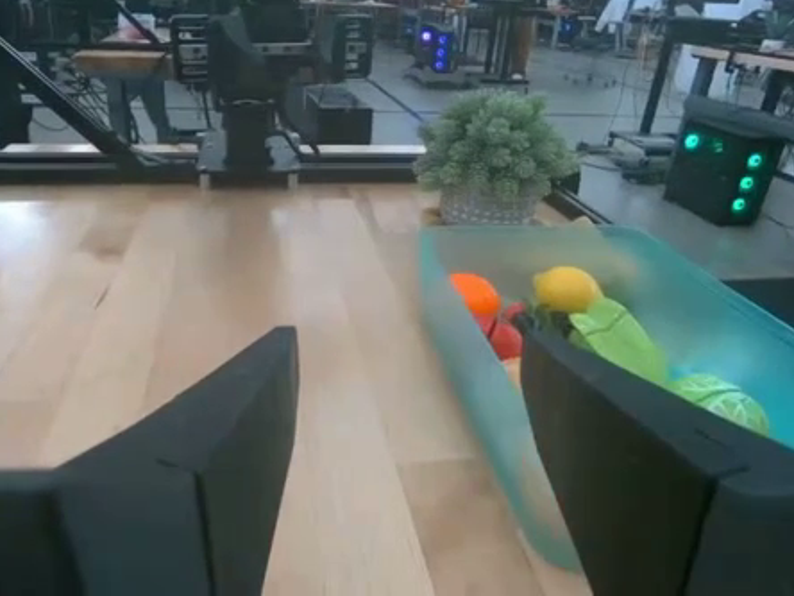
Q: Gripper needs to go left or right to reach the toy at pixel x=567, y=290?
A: Right.
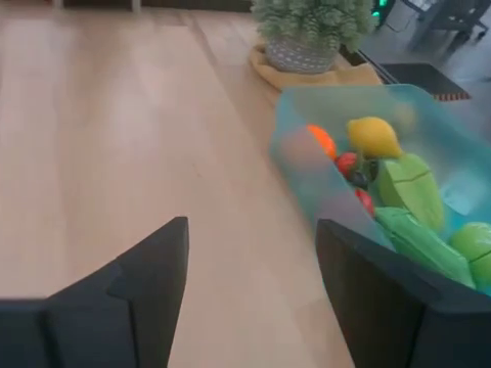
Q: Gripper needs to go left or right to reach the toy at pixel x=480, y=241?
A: Right.
